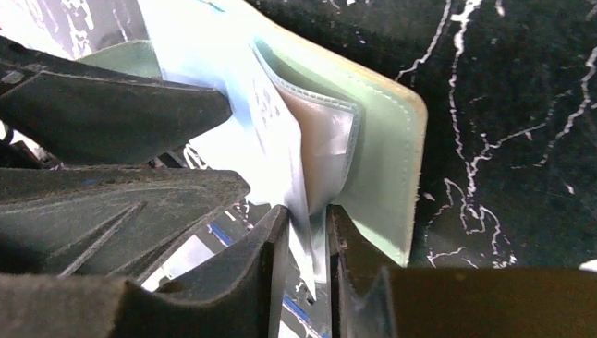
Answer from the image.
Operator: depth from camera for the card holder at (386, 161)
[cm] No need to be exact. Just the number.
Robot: 13
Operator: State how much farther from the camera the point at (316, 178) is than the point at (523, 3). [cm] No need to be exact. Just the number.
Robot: 7
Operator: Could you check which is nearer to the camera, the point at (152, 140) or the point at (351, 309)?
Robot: point at (351, 309)
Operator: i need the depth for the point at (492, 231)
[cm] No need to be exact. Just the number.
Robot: 12
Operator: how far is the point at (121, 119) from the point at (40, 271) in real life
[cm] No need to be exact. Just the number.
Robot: 7
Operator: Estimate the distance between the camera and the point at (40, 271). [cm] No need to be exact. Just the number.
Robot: 14
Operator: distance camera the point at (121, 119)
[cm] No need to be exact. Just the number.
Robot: 17
